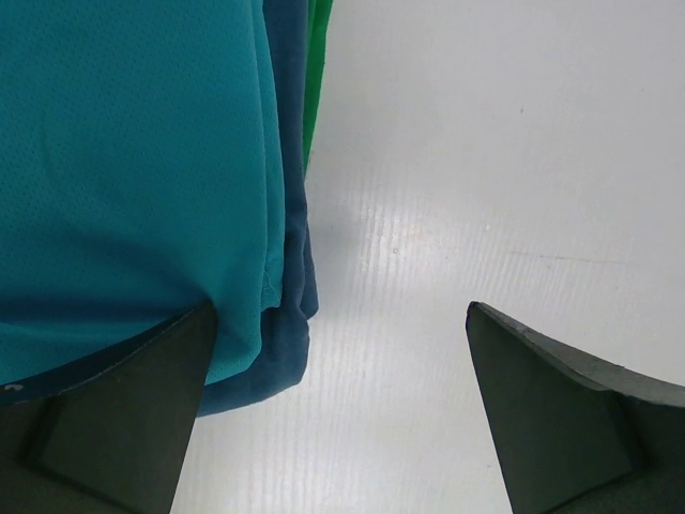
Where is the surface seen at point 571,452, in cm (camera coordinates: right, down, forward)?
(4.4, 3.7, 8.1)

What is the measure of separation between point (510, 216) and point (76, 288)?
204mm

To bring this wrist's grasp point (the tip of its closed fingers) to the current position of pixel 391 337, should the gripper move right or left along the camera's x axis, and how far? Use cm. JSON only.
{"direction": "right", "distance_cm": 2.7}

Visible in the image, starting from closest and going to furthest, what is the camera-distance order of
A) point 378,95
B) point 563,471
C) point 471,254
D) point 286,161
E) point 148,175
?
1. point 563,471
2. point 148,175
3. point 286,161
4. point 378,95
5. point 471,254

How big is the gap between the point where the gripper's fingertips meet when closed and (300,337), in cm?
2.9

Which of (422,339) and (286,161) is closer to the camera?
(286,161)

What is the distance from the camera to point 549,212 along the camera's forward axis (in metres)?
0.236

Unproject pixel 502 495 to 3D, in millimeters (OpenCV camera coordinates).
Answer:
(106, 156, 280)

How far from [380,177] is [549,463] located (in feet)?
0.484

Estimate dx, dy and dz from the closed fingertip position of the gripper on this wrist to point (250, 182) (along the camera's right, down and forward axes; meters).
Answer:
(-0.027, -0.042, -0.021)

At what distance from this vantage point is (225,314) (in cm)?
14.4

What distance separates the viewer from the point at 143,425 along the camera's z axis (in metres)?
0.096

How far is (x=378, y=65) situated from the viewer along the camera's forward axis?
194mm

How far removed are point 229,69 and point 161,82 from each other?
0.019 m

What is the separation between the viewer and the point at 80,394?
74 millimetres

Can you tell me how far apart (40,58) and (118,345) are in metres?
0.074

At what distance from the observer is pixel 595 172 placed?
23.7cm

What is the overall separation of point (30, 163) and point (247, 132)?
0.189 ft

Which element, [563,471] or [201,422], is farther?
[201,422]

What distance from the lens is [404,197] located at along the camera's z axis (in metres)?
0.213

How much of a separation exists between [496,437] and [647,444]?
66 millimetres

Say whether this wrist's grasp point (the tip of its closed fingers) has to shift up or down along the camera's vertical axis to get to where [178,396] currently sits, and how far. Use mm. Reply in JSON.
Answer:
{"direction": "down", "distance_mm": 19}

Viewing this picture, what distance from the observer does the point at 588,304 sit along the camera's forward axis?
25.9 cm

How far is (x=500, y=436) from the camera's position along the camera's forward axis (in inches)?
4.65

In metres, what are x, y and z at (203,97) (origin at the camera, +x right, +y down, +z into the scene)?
(-0.040, -0.046, 0.117)

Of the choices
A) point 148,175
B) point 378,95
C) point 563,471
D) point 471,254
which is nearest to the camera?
point 563,471
